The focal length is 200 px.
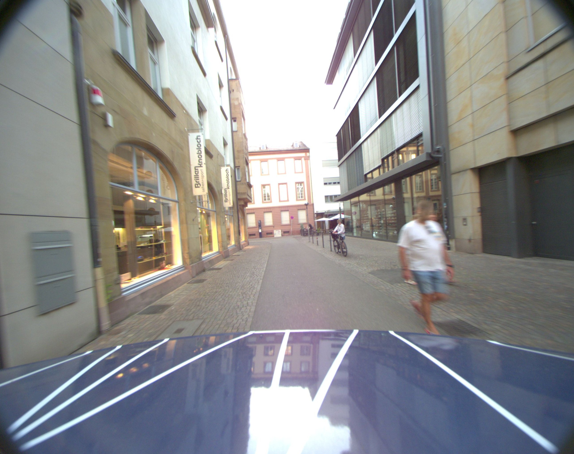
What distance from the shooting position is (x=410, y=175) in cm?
1034

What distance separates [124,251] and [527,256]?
36.4 ft

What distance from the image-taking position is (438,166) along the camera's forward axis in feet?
28.2

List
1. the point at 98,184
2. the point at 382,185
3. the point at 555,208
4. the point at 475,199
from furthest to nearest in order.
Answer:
the point at 382,185 → the point at 475,199 → the point at 555,208 → the point at 98,184

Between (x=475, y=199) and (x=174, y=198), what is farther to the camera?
(x=475, y=199)

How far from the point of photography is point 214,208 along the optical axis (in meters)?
10.2

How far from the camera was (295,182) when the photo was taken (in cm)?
3209

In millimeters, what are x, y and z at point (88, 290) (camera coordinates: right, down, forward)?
(-2939, 892, 2964)

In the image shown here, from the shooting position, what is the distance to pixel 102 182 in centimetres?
354

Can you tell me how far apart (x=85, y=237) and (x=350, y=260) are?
27.5ft

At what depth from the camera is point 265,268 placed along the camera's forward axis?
26.9ft

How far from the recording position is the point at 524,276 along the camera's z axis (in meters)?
5.13

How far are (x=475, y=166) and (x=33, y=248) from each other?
10821mm

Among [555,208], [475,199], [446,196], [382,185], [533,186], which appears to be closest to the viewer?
[555,208]

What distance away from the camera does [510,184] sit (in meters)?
6.15

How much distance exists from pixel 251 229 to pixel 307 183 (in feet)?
37.5

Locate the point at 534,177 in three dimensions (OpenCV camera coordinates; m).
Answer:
(7.25, -1.53, 5.93)

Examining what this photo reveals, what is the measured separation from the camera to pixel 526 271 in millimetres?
5451

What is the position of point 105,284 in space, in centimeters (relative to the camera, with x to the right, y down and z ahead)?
(-307, 93, 339)

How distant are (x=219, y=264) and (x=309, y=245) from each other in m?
8.70

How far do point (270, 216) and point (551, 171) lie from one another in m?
28.7

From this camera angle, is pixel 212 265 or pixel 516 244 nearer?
pixel 516 244

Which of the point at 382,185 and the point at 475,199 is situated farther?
the point at 382,185
